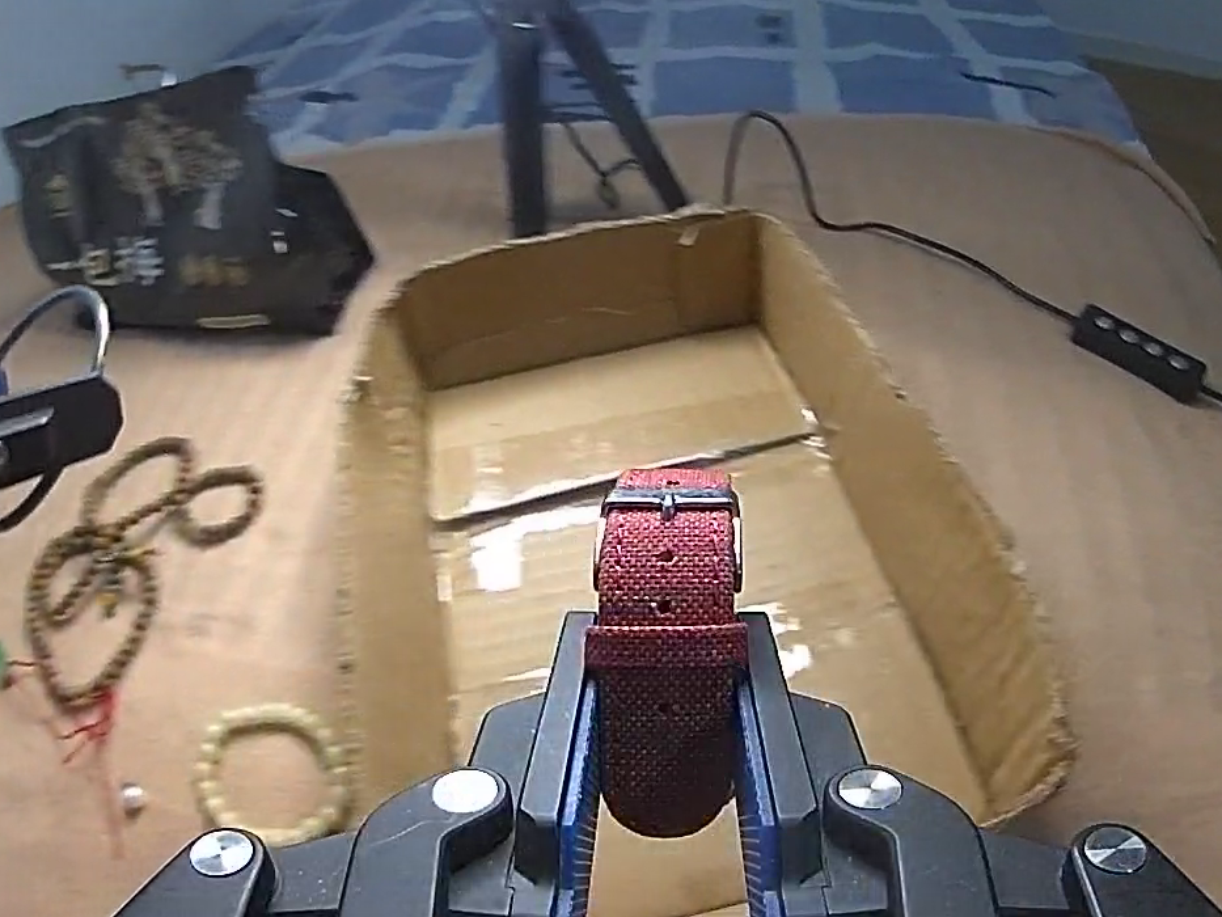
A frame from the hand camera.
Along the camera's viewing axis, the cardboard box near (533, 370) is 14.0 inches out.
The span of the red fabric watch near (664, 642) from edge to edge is 0.8 inches.
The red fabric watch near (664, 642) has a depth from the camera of 3.8 inches.
